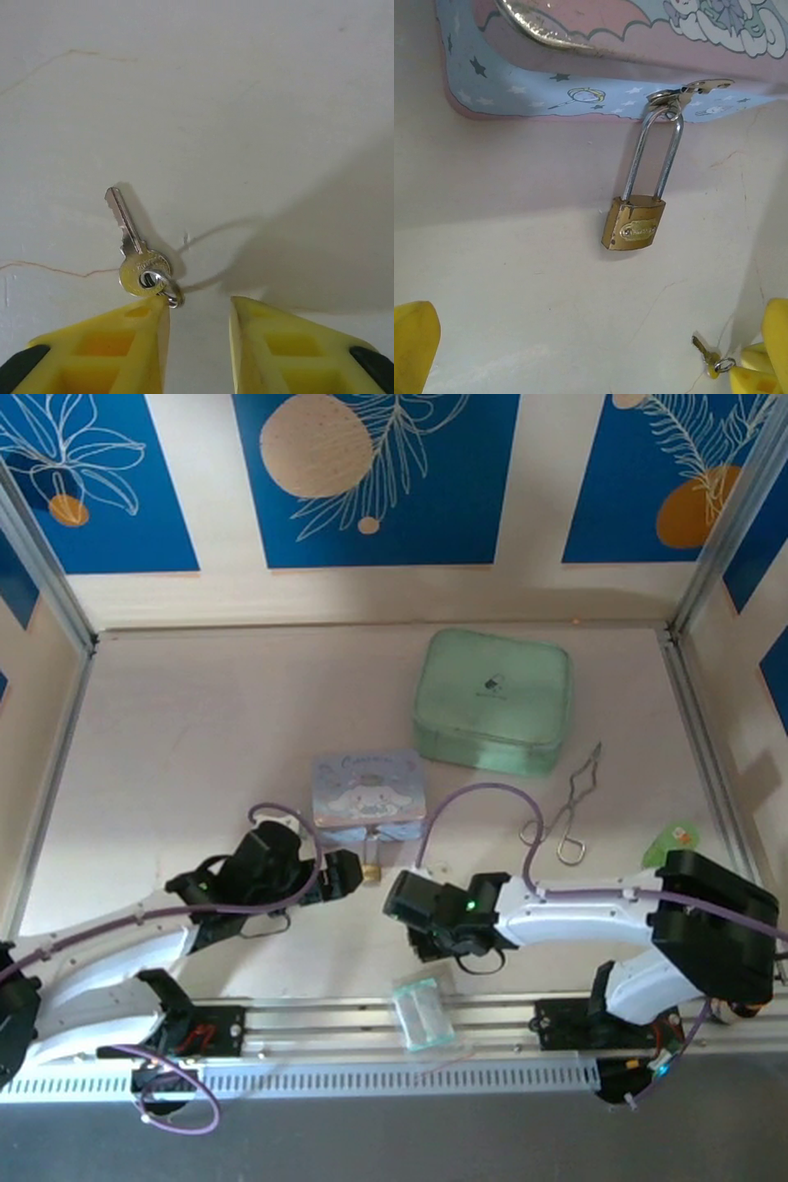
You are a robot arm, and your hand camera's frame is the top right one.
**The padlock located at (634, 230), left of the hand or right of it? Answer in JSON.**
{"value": "right"}

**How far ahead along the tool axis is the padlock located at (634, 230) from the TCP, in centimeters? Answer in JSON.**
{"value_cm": 6.8}

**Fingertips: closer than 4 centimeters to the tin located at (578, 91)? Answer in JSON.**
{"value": false}

